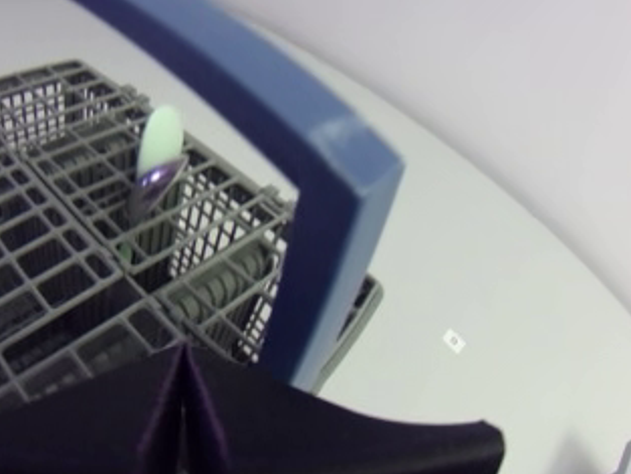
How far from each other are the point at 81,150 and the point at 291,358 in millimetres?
145

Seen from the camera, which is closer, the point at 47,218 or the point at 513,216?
the point at 47,218

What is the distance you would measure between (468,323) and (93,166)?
0.986 ft

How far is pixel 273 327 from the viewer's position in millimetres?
87

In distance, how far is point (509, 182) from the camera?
54.0cm

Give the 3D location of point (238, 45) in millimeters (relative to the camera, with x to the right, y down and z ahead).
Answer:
(-12, -32, 72)

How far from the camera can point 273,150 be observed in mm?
68

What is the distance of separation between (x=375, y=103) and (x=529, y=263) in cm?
27.3

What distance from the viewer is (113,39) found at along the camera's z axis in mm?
505

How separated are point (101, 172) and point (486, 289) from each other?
13.18 inches

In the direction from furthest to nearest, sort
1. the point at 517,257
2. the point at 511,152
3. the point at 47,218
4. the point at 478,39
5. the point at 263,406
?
the point at 511,152 → the point at 478,39 → the point at 517,257 → the point at 47,218 → the point at 263,406

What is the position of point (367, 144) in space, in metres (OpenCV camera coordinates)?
(0.008, -0.014, 0.069)

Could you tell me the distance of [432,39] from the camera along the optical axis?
52.2 cm

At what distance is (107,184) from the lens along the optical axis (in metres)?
0.166

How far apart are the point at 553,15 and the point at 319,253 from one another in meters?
0.501

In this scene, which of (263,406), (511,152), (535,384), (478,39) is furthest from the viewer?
(511,152)

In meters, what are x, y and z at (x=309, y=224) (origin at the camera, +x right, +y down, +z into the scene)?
(-0.001, -0.002, 0.071)

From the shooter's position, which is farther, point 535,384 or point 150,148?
point 535,384

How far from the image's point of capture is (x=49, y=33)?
0.481 m

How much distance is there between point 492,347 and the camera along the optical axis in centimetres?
34.7

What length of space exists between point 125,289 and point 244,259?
4.5cm

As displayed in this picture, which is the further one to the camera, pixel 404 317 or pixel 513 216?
pixel 513 216

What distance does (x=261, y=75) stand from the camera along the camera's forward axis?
68mm
